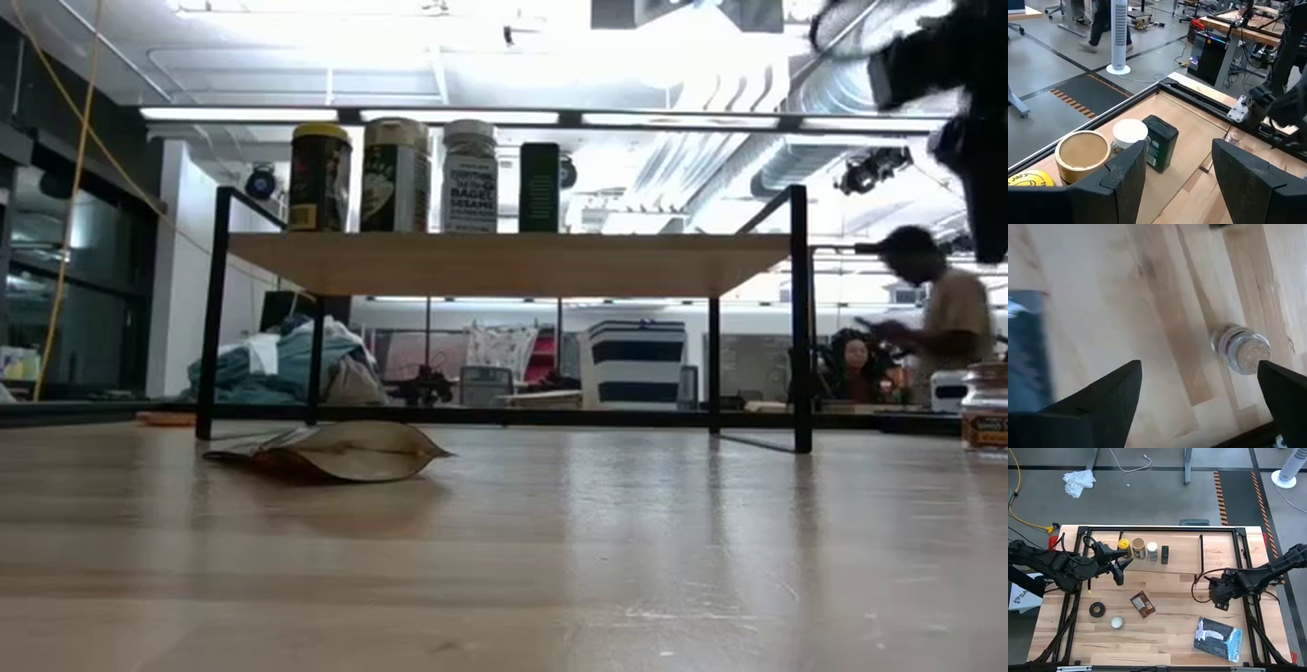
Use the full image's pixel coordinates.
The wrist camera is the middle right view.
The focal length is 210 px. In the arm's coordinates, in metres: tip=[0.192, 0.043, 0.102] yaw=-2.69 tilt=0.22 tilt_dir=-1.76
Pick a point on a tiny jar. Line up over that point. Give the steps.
Tiny jar: pixel (1242, 349)
Where the gripper would land: (1177, 331)
Error right in the picture ~ 0.053 m
Error up in the picture ~ -0.009 m
Picture right, in the arm's axes = (cos(yaw), sin(yaw)) = (cos(-2.69), sin(-2.69)) = (-0.900, -0.436)
Picture up, in the arm's axes = (-sin(yaw), cos(yaw)) = (0.436, -0.900)
Move = error right * picture right + error up * picture up = 0.053 * (-0.900, -0.436) + (-0.009) * (0.436, -0.900) = (-0.052, -0.015) m
Goal = tip + move = (0.192, 0.043) + (-0.052, -0.015) = (0.140, 0.028) m
Length of the move = sqrt((-0.052)**2 + (-0.015)**2) = 0.054 m
Lined up before the move (within 0.02 m)? 0.054 >= 0.02, so no
